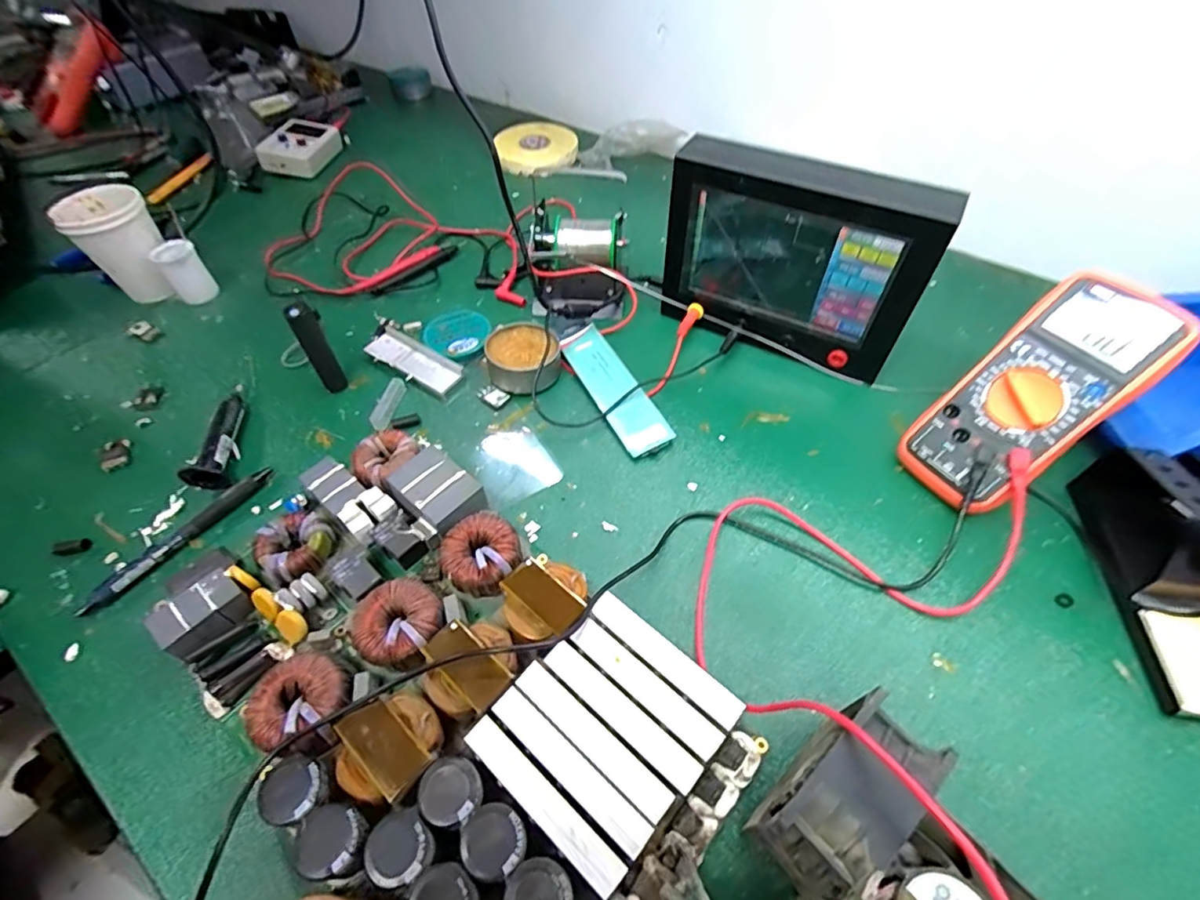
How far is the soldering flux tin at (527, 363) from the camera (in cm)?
47.5
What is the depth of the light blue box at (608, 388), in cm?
46.2
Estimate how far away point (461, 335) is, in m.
0.504
